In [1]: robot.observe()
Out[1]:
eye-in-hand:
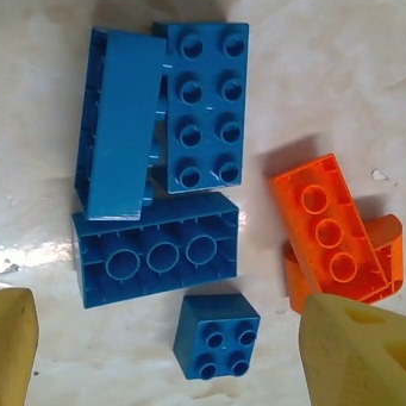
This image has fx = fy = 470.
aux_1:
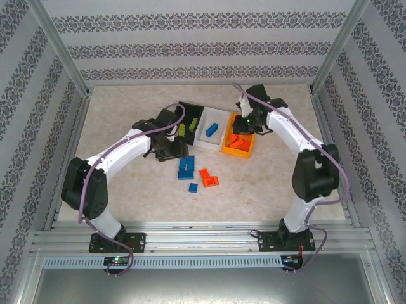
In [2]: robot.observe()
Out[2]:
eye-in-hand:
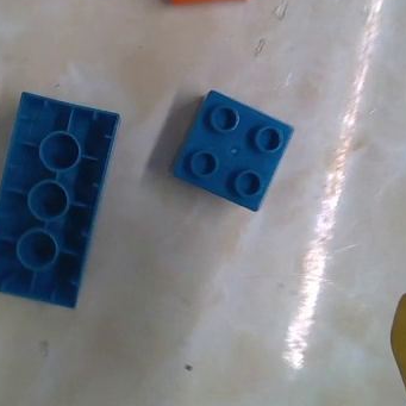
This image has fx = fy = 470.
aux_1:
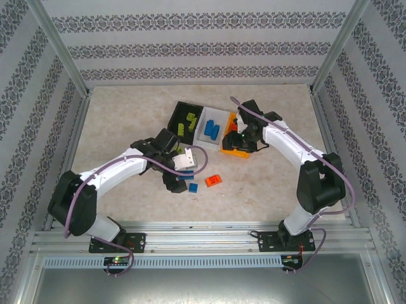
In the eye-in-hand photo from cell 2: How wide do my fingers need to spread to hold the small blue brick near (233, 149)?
1.3 in
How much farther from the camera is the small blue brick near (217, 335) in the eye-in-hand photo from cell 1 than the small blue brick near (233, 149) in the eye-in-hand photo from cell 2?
2.0 in
